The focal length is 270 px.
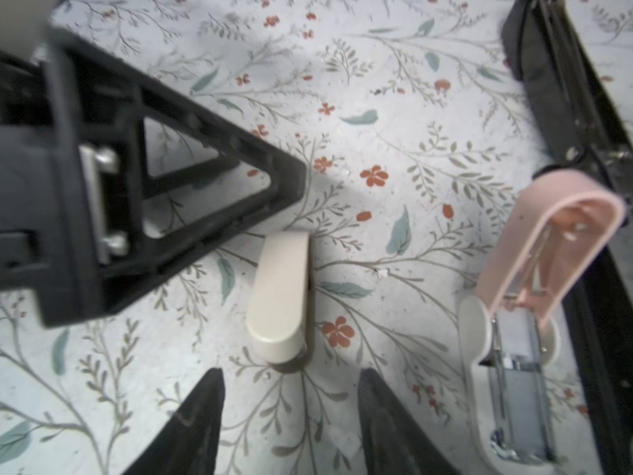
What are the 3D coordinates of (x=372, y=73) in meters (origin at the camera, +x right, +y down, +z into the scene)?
(0.044, -0.125, 0.218)

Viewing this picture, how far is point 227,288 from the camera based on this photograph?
15.6 centimetres

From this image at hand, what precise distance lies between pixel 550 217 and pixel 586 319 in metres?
0.080

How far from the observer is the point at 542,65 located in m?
0.180

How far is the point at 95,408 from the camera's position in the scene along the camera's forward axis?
13.4 cm

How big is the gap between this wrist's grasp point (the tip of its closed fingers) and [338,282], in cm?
6.8

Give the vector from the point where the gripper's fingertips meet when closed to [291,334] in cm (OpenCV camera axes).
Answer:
(0.1, -1.4, 0.5)

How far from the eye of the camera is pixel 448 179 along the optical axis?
177 mm

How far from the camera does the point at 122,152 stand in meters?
0.064

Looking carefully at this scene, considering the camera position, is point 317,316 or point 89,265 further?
point 317,316

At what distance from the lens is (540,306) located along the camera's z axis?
121 mm

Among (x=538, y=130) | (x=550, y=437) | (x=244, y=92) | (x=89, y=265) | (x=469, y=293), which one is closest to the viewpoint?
(x=89, y=265)

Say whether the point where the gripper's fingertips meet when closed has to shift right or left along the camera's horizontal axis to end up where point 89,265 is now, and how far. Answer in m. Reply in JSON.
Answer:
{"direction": "left", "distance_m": 0.047}

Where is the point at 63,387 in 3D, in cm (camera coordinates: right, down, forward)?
(-14.2, 7.9, 13.8)

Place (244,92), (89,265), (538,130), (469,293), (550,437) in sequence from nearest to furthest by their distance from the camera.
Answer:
1. (89,265)
2. (550,437)
3. (469,293)
4. (538,130)
5. (244,92)

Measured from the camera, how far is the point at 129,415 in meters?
0.132

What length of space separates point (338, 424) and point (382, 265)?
7.8cm

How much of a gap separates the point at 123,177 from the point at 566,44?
24.8 centimetres

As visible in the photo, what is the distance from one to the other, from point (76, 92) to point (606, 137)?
0.724 ft

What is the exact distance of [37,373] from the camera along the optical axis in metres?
0.141

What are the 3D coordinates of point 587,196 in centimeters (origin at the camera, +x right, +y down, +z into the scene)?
(8.0, -1.2, 8.7)

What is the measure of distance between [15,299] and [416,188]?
0.271 m

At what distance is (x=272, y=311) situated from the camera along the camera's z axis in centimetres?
10.6

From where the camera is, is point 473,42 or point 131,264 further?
point 473,42

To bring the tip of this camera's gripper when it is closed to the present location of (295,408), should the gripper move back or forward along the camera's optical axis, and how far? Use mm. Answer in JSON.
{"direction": "forward", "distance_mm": 37}

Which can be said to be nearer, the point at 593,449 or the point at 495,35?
the point at 593,449

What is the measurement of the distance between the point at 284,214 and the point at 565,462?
16.8cm
